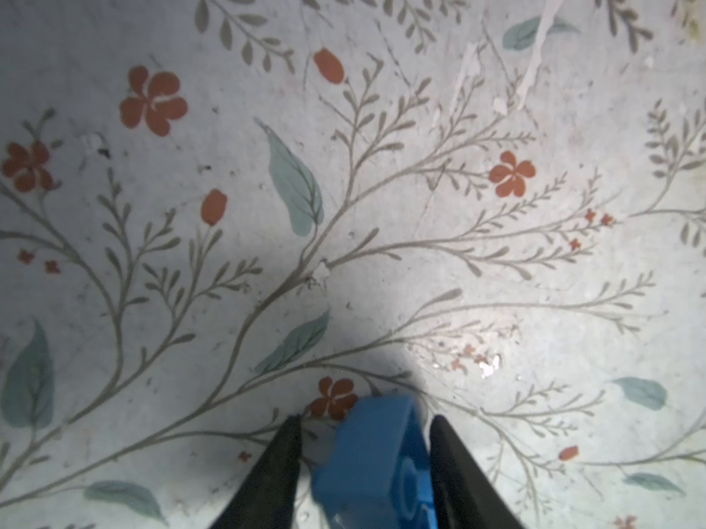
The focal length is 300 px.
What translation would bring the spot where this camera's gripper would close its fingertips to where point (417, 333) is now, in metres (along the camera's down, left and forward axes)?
(-0.029, -0.018, 0.001)

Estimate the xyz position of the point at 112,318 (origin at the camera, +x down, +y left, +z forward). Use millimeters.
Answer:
(15, 70, 89)

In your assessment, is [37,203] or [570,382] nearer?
[37,203]

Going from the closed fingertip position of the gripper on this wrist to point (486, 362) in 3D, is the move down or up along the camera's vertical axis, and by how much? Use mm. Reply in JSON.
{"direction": "up", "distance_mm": 19}

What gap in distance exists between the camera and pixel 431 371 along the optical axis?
0.099 m

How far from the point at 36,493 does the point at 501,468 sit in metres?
0.153

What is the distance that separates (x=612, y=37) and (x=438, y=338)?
0.102m

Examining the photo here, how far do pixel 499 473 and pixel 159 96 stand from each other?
0.158 m

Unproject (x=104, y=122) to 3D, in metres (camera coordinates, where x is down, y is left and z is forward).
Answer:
(-0.035, 0.065, 0.081)

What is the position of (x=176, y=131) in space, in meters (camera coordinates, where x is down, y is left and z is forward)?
(-0.034, 0.048, 0.082)

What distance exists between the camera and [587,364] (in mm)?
104

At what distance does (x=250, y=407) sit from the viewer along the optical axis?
0.317 feet

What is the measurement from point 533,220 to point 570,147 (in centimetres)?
2.4

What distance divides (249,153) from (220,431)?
0.268ft

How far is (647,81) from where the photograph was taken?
9.1 centimetres

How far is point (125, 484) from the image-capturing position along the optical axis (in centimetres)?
9.7

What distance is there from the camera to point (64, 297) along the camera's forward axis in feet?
0.284

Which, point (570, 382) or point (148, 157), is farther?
point (570, 382)

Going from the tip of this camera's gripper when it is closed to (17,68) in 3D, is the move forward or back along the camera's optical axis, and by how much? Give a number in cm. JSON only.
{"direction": "back", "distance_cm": 1.8}

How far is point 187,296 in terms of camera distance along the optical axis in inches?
3.52

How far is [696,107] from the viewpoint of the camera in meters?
0.093

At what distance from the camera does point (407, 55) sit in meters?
0.084

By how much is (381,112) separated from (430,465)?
9.9 cm

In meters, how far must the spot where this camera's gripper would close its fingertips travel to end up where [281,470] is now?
0.031
